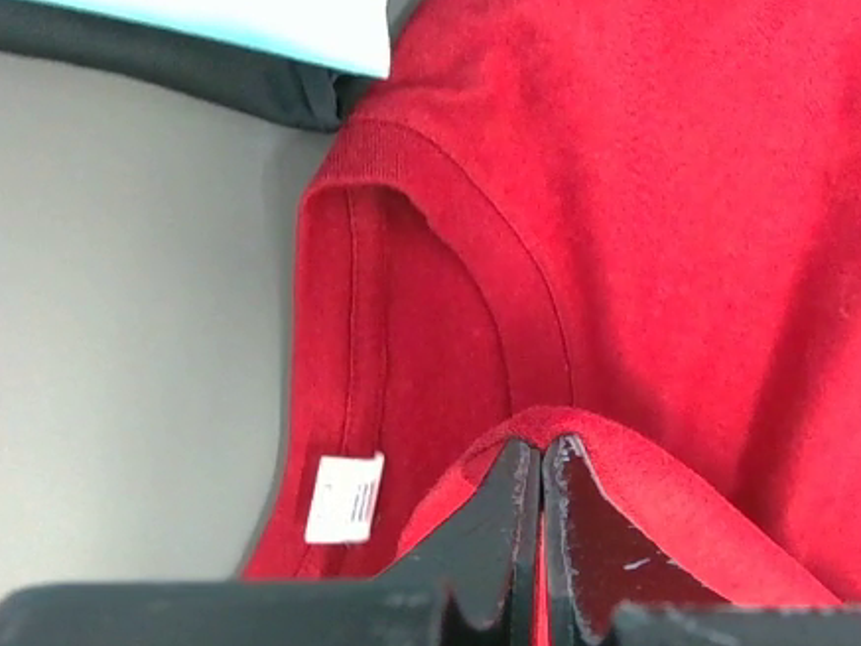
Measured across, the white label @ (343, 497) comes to 0.7 inches.
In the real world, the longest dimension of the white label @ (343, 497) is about 1.0 inches.
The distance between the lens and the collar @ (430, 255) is 8.7 inches.
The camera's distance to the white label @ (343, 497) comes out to 8.8 inches.
